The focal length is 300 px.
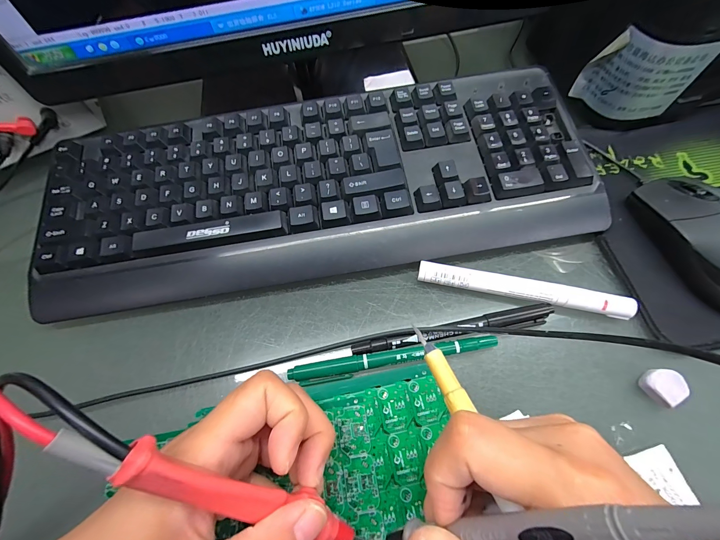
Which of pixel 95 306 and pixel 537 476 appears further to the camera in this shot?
pixel 95 306

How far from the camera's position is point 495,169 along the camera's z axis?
0.234 m

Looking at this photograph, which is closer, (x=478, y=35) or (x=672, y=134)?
(x=672, y=134)

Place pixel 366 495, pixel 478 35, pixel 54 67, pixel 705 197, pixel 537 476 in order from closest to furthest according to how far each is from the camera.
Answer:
pixel 537 476, pixel 366 495, pixel 705 197, pixel 54 67, pixel 478 35

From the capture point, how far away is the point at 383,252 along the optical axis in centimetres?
23.0

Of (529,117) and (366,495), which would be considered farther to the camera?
(529,117)

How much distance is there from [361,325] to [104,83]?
0.967 ft

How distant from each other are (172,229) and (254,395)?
16.0 centimetres

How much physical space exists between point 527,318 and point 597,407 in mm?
66

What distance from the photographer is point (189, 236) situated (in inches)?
8.87

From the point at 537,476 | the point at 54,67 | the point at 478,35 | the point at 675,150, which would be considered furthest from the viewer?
the point at 478,35

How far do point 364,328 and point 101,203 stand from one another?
23.1cm

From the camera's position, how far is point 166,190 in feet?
0.789

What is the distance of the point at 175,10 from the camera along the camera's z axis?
0.735ft

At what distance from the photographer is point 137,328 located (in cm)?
23.1

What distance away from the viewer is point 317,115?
25.8 centimetres

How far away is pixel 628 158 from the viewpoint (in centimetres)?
27.0

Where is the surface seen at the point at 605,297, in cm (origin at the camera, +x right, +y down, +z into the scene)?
(16.6, 1.9, 20.6)

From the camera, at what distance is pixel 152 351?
22.2 cm

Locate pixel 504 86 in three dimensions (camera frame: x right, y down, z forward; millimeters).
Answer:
(127, -161, 268)

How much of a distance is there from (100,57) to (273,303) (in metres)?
0.235

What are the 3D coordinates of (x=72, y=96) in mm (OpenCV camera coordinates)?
(-250, -151, 265)

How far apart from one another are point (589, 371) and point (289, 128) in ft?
0.936
